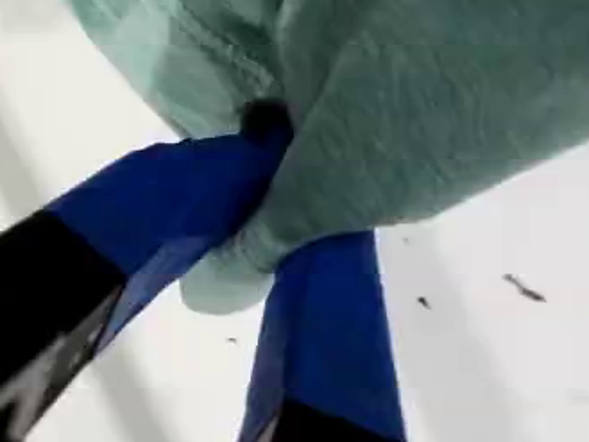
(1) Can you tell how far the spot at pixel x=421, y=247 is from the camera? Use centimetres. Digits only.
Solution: 24.4
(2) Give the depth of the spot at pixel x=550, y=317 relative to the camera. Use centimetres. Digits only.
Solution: 23.3
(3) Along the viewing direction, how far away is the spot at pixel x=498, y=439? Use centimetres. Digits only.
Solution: 26.8
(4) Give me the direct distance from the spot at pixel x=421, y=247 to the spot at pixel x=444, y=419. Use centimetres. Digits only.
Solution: 6.5
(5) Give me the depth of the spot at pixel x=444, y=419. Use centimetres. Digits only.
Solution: 27.6
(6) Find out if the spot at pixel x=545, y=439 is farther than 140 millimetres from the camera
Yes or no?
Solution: yes
